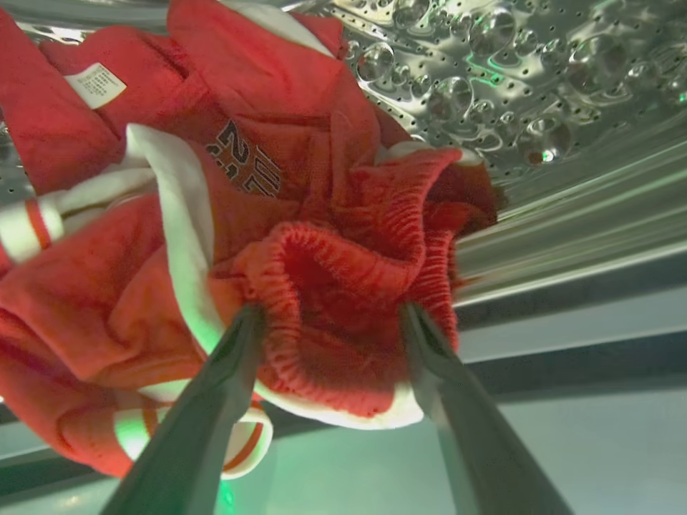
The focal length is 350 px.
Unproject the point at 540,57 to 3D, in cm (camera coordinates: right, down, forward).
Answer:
(12.4, -12.6, 22.5)

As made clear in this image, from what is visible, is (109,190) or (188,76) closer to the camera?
(109,190)

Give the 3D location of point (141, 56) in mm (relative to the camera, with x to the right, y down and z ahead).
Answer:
(-128, -128, 216)

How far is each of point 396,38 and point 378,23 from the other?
0.02 m

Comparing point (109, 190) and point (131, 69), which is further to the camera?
point (131, 69)

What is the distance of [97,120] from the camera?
20.6 cm

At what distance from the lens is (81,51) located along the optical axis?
0.703 feet

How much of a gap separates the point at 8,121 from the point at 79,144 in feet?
0.16

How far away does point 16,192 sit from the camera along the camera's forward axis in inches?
8.30

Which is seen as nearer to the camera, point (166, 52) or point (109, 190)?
point (109, 190)

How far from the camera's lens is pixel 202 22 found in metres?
0.21

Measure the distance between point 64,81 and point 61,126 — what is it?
0.104ft

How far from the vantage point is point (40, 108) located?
0.656ft

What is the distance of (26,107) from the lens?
0.20 m

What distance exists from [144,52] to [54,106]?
0.212 ft

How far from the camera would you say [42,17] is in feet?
0.69

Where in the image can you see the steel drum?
(512,86)

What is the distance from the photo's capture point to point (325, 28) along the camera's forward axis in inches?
9.36

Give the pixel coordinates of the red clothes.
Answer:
(154, 272)
